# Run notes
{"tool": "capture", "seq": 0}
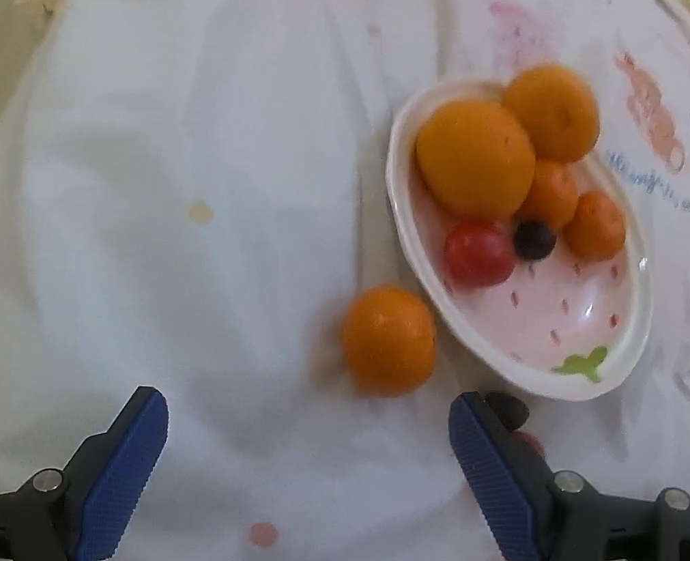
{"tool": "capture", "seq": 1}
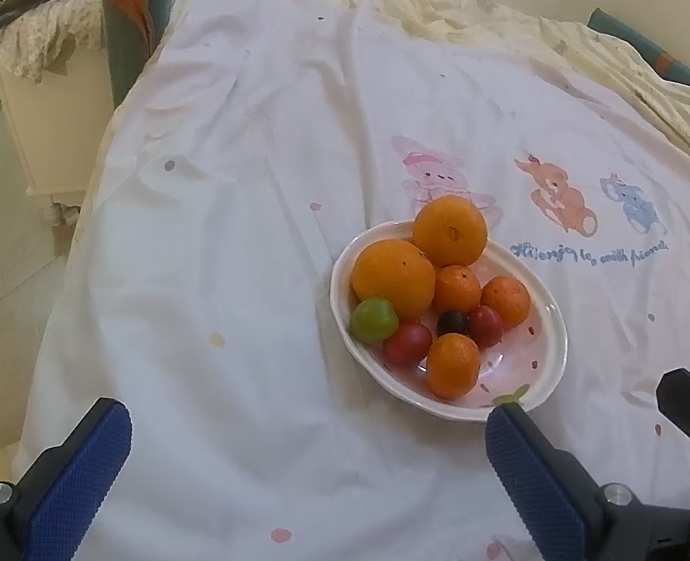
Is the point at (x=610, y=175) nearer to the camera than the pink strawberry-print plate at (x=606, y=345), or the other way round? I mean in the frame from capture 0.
It looks like the pink strawberry-print plate at (x=606, y=345) is nearer.
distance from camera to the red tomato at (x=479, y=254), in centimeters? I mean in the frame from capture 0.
Around 18.9 cm.
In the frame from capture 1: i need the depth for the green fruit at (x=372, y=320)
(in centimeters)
I'd say 27.6 cm.
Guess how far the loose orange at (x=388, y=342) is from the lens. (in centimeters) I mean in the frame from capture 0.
Approximately 15.0 cm.
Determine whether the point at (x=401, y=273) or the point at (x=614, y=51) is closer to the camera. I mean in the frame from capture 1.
The point at (x=401, y=273) is nearer the lens.
